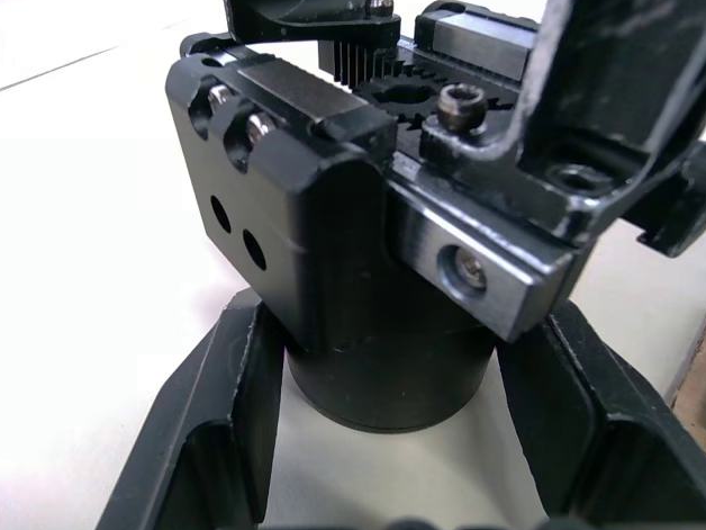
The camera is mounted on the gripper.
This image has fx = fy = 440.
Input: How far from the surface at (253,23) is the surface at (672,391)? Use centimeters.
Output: 11.6 centimeters
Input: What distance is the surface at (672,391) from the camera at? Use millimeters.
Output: 99 millimeters
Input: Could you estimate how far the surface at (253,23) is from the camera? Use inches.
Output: 2.8 inches
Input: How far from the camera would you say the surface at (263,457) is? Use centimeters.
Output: 6.9 centimeters
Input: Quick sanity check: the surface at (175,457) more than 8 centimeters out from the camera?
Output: No
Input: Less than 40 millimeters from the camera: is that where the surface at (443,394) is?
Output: No
